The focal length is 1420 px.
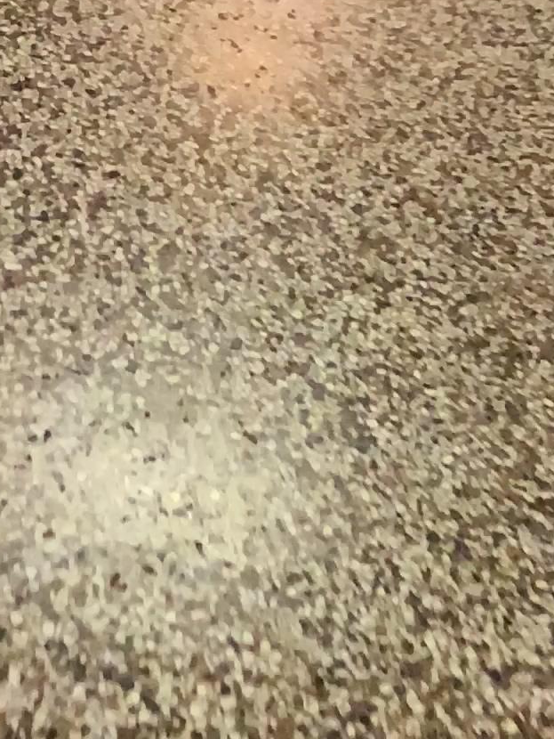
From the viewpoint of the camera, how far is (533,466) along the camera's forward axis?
1846mm

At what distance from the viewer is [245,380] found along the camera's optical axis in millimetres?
1818

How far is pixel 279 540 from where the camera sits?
164 centimetres

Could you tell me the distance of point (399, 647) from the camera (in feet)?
5.16

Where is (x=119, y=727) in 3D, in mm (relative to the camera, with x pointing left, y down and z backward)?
(157, 356, -1400)

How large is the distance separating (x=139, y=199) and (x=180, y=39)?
457 mm

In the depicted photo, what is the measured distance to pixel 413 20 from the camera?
2658 millimetres

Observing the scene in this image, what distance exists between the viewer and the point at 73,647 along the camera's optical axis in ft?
4.77

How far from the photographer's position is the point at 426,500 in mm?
1748

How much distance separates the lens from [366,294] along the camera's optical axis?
79.5 inches

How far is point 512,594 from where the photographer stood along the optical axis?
1.68 m

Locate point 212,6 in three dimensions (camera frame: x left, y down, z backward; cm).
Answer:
(11, -63, -248)

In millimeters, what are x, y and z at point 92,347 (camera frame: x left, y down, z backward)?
(231, -28, -1787)
